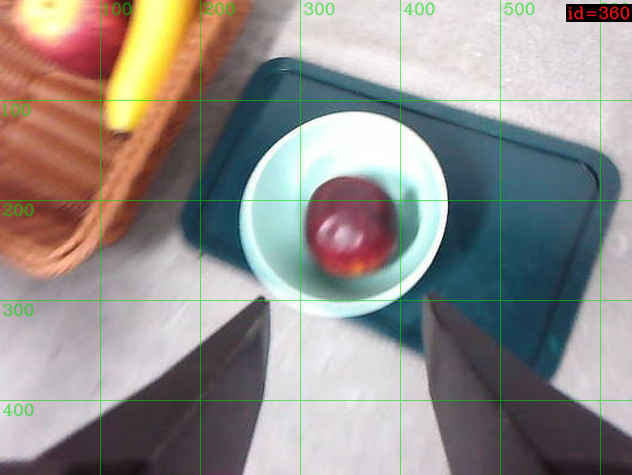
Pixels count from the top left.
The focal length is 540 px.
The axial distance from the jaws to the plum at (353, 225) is 7 inches.
